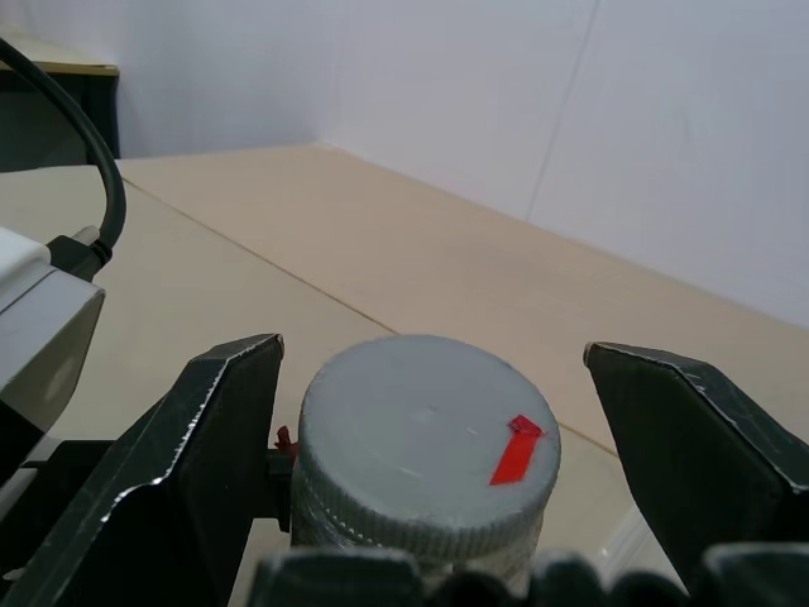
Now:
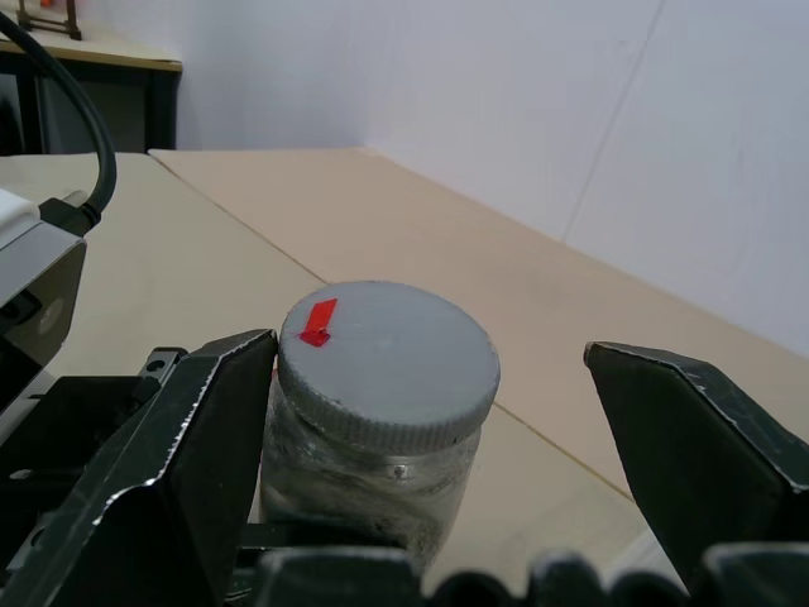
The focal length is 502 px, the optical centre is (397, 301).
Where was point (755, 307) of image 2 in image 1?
[711, 269]
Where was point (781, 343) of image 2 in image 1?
[738, 300]
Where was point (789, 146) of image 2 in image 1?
[731, 114]
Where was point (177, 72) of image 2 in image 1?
[114, 77]
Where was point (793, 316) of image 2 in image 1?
[746, 274]
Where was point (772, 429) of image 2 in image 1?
on the gripper
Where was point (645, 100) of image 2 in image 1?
[595, 78]
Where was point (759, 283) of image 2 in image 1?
[713, 246]
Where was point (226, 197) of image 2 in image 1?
[191, 206]
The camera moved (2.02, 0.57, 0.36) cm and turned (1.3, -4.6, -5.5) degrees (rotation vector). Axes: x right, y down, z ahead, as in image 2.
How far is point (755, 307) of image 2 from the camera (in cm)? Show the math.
In image 1: (711, 269)
Lens distortion: small
Without the rotation = (711, 269) rotated by (-1.3, 4.6, 5.5) degrees = (771, 313)
Shift in x = 771 - 755 = 16 px
Pixels from centre = 771 - 397 = 374 px
Depth = (focal length * move right - pixels from centre * move ahead) / shift = (502 * 2.02 - 374 * 0.36) / 16 = (1014.04 - 134.64) / 16 = 879.4 / 16 = 55.0 cm
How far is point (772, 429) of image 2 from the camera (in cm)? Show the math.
In image 1: it moves with the camera, so can't triangulate
Estimated depth ≈ 6.3 cm
